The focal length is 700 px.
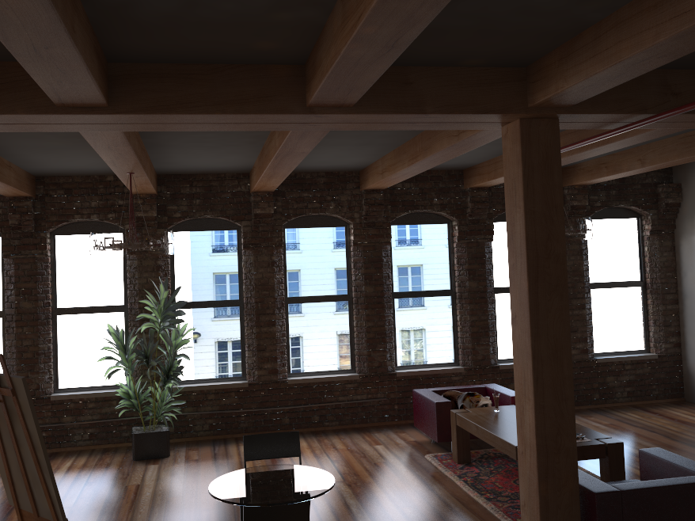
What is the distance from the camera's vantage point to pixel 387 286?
31.2 ft

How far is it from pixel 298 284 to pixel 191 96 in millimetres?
5428

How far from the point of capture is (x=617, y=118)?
4.89 meters

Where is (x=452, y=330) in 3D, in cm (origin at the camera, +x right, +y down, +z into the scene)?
(145, 97, 983)

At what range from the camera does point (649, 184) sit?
10260 millimetres

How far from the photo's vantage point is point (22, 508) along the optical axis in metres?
4.54

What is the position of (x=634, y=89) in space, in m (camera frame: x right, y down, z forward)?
(1.94, -1.15, 4.77)

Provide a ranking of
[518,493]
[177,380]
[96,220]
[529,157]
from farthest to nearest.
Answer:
[96,220], [177,380], [518,493], [529,157]

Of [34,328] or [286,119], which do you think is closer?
[286,119]

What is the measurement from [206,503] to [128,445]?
262 centimetres

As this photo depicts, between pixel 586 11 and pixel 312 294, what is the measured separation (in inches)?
250

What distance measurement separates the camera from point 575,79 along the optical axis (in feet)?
13.2

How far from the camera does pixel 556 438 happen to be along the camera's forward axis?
474 cm

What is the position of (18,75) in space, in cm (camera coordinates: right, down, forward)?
(-190, -107, 395)

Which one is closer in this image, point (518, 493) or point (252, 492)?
point (252, 492)

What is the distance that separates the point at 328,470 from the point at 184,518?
177 cm

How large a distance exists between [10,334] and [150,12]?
6463mm

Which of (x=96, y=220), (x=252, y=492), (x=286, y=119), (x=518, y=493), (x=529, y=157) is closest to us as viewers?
(x=252, y=492)

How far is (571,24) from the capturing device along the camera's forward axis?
3.80 metres

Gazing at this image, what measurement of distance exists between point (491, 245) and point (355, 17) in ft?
24.2

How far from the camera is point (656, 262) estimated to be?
33.9 feet

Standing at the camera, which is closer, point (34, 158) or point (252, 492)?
point (252, 492)

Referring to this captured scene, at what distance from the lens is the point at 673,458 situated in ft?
17.7
